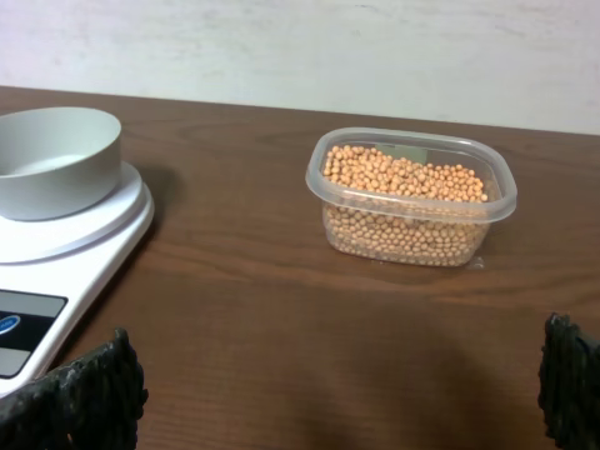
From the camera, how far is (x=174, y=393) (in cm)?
24.8

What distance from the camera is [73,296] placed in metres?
0.279

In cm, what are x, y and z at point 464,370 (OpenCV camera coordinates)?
(10.7, 9.4, 25.5)

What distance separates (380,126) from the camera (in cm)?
55.7

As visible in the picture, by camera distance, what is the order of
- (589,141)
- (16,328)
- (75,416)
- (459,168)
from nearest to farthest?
(75,416) → (16,328) → (459,168) → (589,141)

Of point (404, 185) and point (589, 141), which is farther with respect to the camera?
point (589, 141)

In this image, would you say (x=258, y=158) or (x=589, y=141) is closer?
(x=258, y=158)

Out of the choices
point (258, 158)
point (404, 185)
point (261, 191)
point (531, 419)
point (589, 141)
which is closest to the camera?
point (531, 419)

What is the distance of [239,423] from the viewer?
0.762 ft

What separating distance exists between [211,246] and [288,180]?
4.98 inches

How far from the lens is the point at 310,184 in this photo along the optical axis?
30.7 centimetres

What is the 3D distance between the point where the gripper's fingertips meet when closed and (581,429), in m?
0.051

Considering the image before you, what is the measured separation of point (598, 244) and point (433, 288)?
0.596ft

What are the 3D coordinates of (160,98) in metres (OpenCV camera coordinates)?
(-0.209, -0.192, 0.628)

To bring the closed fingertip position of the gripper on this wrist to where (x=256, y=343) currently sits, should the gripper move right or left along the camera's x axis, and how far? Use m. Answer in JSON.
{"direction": "left", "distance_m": 0.035}

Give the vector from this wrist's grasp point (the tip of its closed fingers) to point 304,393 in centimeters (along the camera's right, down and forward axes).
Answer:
(-0.4, 6.7, 15.1)

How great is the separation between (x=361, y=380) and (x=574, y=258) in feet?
0.767

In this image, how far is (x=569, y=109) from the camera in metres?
0.542

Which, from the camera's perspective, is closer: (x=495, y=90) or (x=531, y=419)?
(x=531, y=419)

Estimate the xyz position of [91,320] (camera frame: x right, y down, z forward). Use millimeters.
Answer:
(-143, 66, 291)

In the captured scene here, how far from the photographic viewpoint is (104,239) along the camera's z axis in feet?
1.054

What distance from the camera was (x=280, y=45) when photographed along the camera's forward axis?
0.556 meters

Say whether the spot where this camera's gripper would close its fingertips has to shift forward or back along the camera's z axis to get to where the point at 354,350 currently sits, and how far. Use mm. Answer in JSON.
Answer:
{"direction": "forward", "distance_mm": 174}

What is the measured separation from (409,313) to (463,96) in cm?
39.1

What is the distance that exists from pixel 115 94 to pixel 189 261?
421 mm

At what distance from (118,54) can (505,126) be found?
0.569 meters

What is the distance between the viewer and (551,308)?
0.295 m
